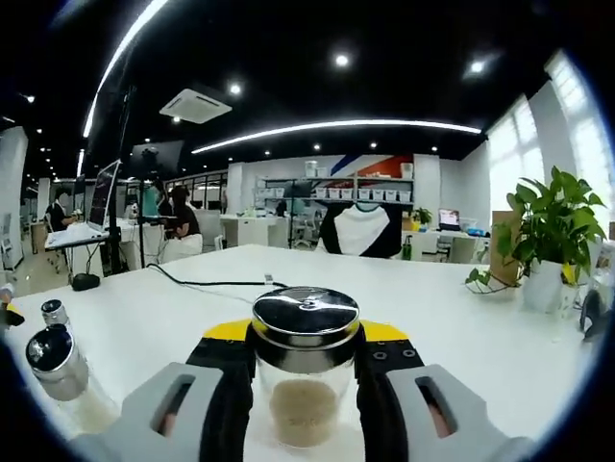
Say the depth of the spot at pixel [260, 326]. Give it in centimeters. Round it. Approximately 8 cm.
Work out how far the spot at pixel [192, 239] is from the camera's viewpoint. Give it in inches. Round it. Approximately 76 in.
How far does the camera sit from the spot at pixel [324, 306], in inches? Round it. Approximately 4 in.
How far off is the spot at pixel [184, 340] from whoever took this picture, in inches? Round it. Approximately 9 in.
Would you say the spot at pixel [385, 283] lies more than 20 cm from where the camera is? Yes.
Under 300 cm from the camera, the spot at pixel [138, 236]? Yes.
